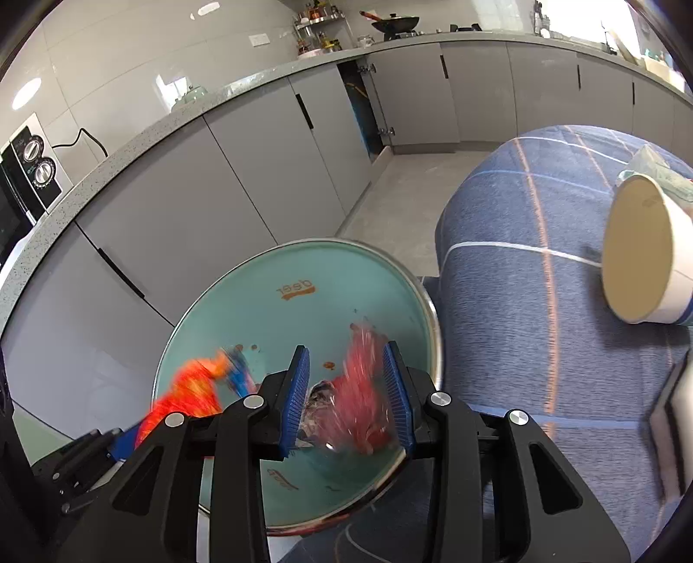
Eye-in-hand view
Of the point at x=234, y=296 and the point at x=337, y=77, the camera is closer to the point at x=234, y=296.
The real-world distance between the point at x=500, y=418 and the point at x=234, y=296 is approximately 23.9 centimetres.
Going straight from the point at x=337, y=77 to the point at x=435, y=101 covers 65.5 centimetres.
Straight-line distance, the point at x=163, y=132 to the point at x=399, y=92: 140.3 centimetres.
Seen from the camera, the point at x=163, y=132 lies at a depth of 40.5 centimetres.
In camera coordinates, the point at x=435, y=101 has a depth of 123.9 centimetres.
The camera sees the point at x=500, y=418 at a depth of 6.7 centimetres.
